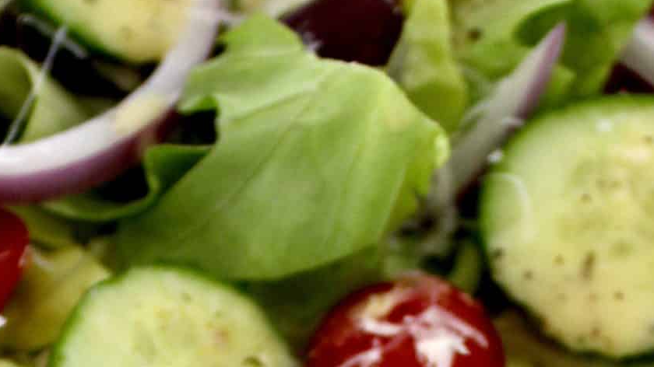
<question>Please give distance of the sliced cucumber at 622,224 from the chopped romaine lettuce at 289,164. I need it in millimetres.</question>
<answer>45</answer>
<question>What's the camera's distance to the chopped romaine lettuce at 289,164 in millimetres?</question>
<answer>432</answer>
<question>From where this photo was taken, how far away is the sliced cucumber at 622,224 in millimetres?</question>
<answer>443</answer>
